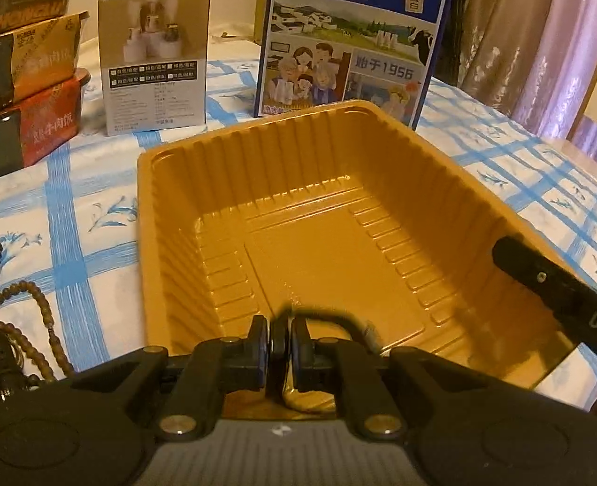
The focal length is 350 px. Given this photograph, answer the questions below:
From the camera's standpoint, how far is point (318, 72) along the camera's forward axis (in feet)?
1.404

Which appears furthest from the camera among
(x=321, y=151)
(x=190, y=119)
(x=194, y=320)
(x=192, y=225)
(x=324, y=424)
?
(x=190, y=119)

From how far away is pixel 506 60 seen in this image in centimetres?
136.8

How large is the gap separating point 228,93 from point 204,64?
159mm

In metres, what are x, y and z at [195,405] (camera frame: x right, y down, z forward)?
(-0.021, 0.034, 0.065)

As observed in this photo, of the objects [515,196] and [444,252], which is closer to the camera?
[444,252]

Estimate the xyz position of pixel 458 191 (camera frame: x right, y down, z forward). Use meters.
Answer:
(0.109, -0.034, 0.217)

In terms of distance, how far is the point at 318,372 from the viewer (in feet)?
0.307

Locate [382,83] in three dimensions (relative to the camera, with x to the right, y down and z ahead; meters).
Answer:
(0.113, -0.211, 0.422)

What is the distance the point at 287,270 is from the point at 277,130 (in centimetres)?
12.1

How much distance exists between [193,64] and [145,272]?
318mm

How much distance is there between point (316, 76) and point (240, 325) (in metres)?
0.352

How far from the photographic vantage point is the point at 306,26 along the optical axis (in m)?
0.389

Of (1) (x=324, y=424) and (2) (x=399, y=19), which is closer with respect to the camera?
(1) (x=324, y=424)

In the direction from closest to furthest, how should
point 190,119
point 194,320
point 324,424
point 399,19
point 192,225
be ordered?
point 324,424
point 194,320
point 192,225
point 399,19
point 190,119

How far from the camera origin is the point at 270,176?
0.306 metres

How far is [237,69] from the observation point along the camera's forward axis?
0.666 meters

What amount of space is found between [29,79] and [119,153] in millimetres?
151

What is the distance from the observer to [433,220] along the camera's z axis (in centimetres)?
24.4

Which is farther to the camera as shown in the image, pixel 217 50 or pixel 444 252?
pixel 217 50

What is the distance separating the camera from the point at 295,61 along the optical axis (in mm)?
423

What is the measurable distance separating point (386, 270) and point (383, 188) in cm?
8.0

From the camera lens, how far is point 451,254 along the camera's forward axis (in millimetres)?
232
